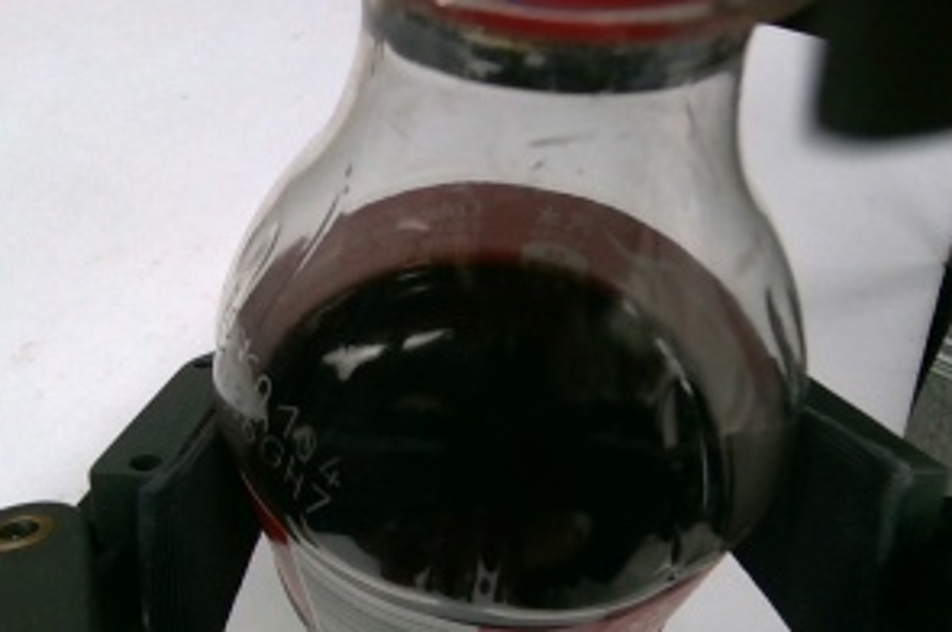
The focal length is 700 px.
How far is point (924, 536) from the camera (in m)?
0.076
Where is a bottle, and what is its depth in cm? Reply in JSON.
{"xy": [511, 362], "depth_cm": 6.6}
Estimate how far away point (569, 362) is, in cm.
6.6
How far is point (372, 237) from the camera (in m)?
0.068
